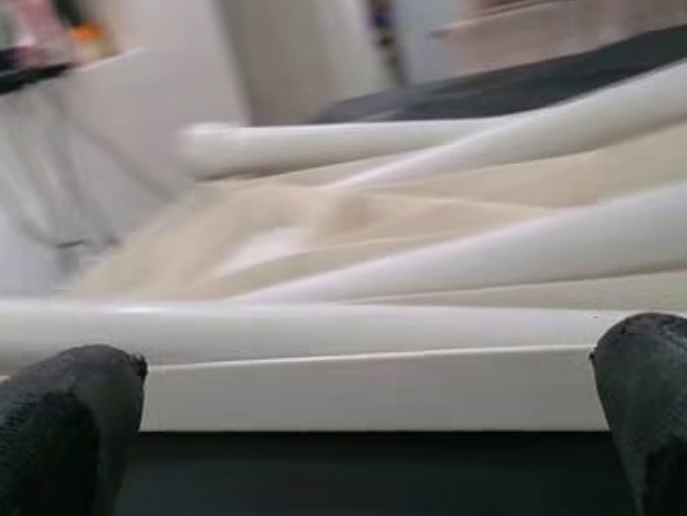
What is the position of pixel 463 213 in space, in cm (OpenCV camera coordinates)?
(5.7, -2.1, 35.6)

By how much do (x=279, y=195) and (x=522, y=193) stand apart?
164 mm

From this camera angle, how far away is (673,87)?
37.2cm

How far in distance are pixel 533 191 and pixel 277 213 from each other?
15.7cm

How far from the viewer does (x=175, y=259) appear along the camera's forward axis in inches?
17.23

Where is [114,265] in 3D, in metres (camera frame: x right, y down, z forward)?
(-0.137, 0.004, 0.429)

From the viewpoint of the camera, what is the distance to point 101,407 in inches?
3.19

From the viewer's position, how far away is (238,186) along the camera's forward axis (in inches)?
19.98

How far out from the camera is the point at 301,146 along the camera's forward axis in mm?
518

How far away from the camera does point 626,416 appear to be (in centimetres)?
9.2

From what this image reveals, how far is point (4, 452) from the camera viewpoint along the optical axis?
68 mm

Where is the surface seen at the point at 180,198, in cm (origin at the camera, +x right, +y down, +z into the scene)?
(-11.7, -4.2, 51.8)

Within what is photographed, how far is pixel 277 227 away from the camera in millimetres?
434

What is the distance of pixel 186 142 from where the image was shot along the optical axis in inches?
21.95
